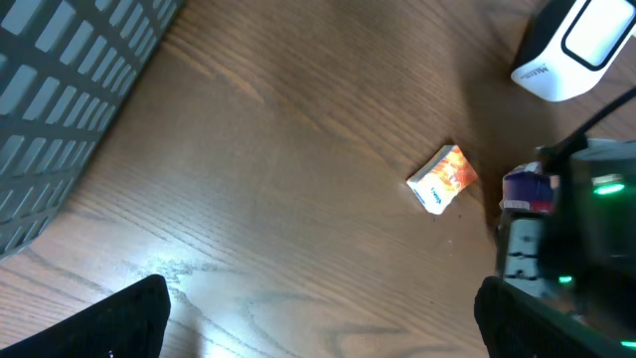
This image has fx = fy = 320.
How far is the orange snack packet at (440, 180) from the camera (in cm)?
37.7
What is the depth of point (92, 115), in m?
0.277
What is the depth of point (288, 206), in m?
0.376
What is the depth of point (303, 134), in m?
0.377
